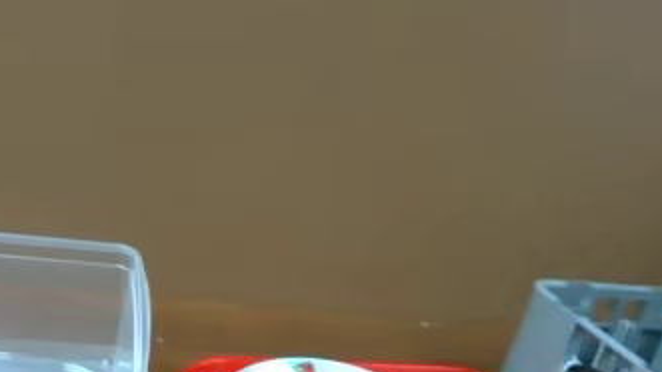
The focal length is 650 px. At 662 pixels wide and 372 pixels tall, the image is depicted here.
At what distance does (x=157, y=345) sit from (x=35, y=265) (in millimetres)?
137

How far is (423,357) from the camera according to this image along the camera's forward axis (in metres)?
0.639

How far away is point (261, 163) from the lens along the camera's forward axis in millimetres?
625

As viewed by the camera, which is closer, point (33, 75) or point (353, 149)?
point (33, 75)

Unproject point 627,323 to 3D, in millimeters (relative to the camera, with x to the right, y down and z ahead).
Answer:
(271, 126, 642)

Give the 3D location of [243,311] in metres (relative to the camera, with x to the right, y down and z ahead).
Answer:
(-0.089, 0.124, 0.645)

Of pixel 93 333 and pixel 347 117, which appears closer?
pixel 93 333

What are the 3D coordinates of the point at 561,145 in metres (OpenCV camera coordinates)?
(0.236, -0.043, 0.709)

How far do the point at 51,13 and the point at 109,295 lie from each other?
24.8 centimetres

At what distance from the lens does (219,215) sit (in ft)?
2.067

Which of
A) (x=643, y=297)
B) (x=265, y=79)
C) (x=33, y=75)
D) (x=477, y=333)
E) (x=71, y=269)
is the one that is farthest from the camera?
(x=477, y=333)

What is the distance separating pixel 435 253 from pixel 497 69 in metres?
0.199

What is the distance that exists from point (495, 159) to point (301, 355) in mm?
284

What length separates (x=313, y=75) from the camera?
0.614 metres

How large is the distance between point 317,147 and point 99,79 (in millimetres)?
216

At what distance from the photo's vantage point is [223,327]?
1.992 ft

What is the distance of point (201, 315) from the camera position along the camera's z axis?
24.32 inches

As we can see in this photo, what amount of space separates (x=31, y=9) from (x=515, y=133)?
18.95 inches

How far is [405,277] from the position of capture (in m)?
0.708

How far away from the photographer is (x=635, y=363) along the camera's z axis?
0.493 m

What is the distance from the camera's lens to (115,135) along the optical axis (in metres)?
0.578

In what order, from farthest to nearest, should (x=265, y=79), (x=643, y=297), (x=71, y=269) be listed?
1. (x=643, y=297)
2. (x=265, y=79)
3. (x=71, y=269)

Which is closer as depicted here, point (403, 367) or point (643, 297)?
point (403, 367)
